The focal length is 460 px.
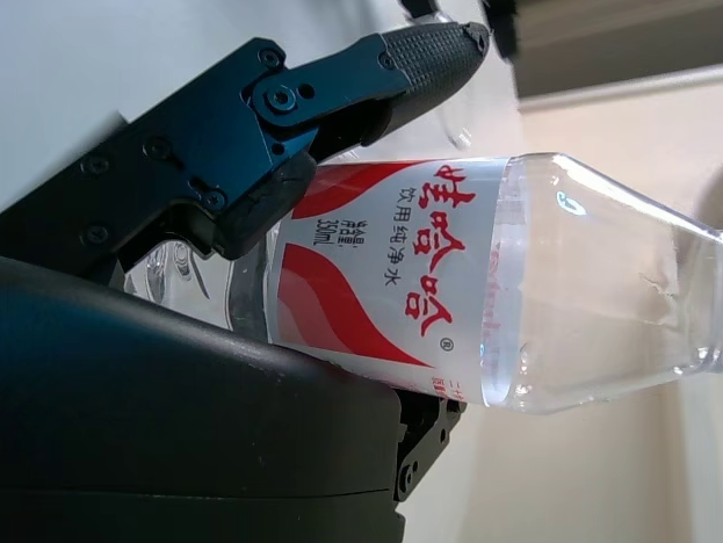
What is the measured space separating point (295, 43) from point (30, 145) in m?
0.157

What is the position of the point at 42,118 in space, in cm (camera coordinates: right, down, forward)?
(-10.3, -4.9, 14.8)

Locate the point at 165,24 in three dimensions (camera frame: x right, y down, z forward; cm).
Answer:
(-8.0, -10.0, 18.6)

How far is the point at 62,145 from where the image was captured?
15.4cm

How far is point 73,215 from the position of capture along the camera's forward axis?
0.216 ft

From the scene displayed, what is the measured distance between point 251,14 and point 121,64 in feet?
0.274

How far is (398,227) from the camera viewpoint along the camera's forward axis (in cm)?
8.6

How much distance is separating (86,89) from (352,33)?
199 millimetres

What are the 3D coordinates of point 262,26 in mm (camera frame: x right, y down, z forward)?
(-51, -126, 234)

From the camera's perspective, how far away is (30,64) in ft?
0.476

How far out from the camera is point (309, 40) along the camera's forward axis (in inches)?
10.53

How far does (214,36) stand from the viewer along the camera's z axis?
20.7 cm

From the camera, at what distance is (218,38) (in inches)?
8.26

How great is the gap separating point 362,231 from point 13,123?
0.413 feet

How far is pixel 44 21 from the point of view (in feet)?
0.487

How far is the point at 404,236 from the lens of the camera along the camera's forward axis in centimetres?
8.5
